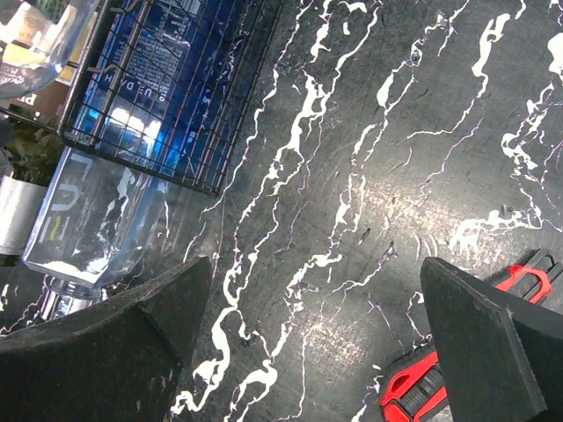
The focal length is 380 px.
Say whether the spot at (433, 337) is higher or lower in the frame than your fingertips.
Lower
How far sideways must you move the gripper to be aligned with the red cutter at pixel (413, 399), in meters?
Right 0.064 meters
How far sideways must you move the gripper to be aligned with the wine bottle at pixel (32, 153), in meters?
Left 0.216 meters
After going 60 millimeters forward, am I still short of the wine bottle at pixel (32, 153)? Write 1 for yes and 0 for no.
1
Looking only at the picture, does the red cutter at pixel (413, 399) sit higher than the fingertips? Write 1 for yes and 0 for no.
0
